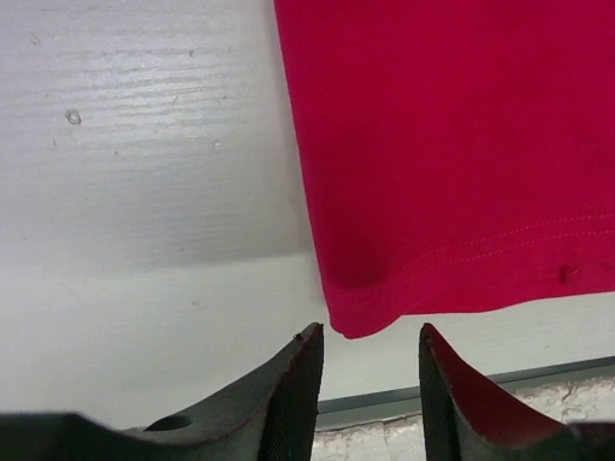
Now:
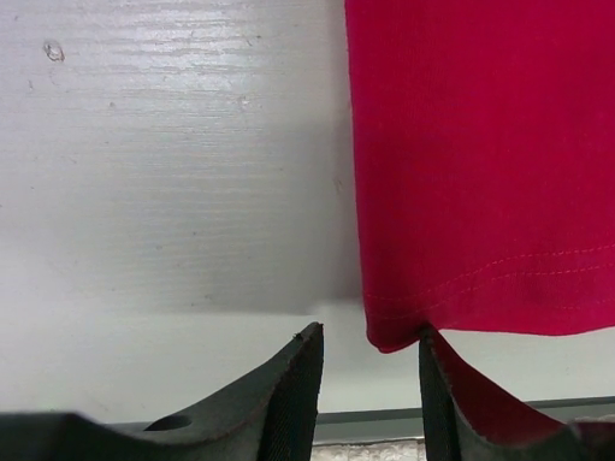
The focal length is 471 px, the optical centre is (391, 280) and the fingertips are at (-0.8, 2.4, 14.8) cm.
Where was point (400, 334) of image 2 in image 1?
[358, 321]
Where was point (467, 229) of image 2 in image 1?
[396, 229]
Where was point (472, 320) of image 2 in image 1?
[415, 305]
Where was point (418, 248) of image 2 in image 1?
[360, 247]
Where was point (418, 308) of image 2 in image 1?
[370, 298]
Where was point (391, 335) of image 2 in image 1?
[351, 322]
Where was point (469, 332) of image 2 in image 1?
[414, 316]
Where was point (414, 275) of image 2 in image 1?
[359, 268]
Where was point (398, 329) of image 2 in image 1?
[356, 317]
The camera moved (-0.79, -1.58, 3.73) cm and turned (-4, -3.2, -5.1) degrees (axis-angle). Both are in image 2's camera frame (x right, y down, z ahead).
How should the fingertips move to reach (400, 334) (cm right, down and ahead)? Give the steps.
Match in image 1: (358, 321)
Lens distortion: small
Without the rotation = (358, 321) rotated by (4, 3.2, 5.1) degrees = (382, 286)
Shift in y = 286 - 334 = -48 px
Pixels from centre = 286 - 280 = 6 px
Depth = (focal length × move down - pixels from centre × move ahead) / shift = (471 × (-1.58) - 6 × 3.73) / (-48) = (-744.18 - 22.38) / (-48) = -766.56 / (-48) = 16.0 cm
Right of the camera = (x - centre x) × depth / focal length = (400 - 391) × 16.0 / 471 = 0.3 cm
Down from the camera = (y - centre y) × depth / focal length = (334 - 280) × 16.0 / 471 = 1.8 cm
Offset = (right, down, depth) - fingertips = (0.3, 1.8, 16.0) - (-0.8, 2.4, 14.8) = (1.1, -0.6, 1.2) cm
Between the fingers? maybe
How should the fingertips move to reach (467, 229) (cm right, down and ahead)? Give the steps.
Match in image 1: (396, 229)
Lens distortion: small
Without the rotation = (396, 229) rotated by (4, 3.2, 5.1) degrees = (429, 197)
Shift in x = 429 - 467 = -38 px
Pixels from centre = 429 - 391 = 38 px
Depth = (focal length × move right - pixels from centre × move ahead) / shift = (471 × (-0.79) - 38 × 3.73) / (-38) = (-372.09 - 141.74) / (-38) = -513.83 / (-38) = 13.5 cm
Right of the camera = (x - centre x) × depth / focal length = (467 - 391) × 13.5 / 471 = 2.2 cm
Down from the camera = (y - centre y) × depth / focal length = (229 - 280) × 13.5 / 471 = -1.5 cm
Offset = (right, down, depth) - fingertips = (2.2, -1.5, 13.5) - (-0.8, 2.4, 14.8) = (3.0, -3.9, -1.3) cm
Between the fingers? no
